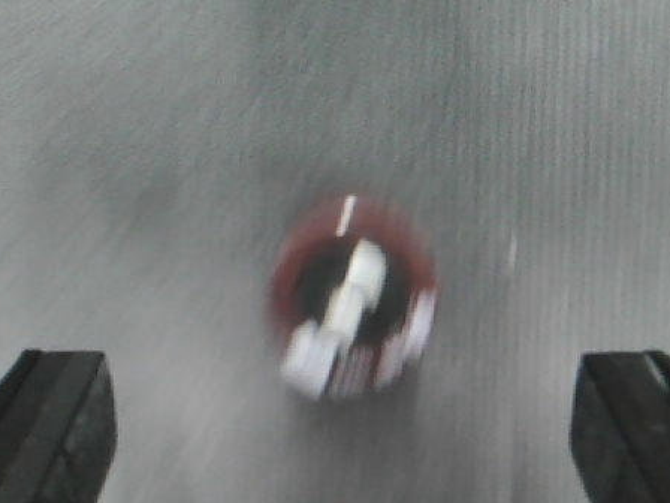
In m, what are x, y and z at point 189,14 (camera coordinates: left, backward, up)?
(0.032, -0.160, 0.052)

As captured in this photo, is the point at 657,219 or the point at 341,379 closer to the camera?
the point at 341,379

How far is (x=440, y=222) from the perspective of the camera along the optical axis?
171 mm

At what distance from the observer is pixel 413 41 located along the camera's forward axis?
16.3 centimetres

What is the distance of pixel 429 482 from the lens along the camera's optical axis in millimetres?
181

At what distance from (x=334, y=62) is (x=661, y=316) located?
9.6 cm

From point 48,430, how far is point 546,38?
0.129 metres

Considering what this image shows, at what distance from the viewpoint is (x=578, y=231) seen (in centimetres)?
17.0

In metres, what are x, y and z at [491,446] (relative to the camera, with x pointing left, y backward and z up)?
(-0.037, -0.180, -0.046)

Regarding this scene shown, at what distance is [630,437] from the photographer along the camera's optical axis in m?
0.094

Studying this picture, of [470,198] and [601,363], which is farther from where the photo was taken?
[470,198]

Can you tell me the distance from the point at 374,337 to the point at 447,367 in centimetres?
5.0

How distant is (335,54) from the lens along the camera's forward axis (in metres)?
0.163

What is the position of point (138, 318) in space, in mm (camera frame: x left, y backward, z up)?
(45, -172, -15)

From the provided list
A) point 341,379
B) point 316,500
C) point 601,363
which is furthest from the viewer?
point 316,500

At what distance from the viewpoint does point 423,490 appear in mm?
182

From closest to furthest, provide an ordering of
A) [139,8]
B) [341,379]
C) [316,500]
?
[341,379] < [139,8] < [316,500]

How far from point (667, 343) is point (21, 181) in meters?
0.153

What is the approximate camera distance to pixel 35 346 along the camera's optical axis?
0.172 metres

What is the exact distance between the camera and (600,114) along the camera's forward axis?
166 millimetres

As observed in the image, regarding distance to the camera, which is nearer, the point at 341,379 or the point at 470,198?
the point at 341,379

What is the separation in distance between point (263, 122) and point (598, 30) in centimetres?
7.8

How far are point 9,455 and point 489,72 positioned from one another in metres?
0.123
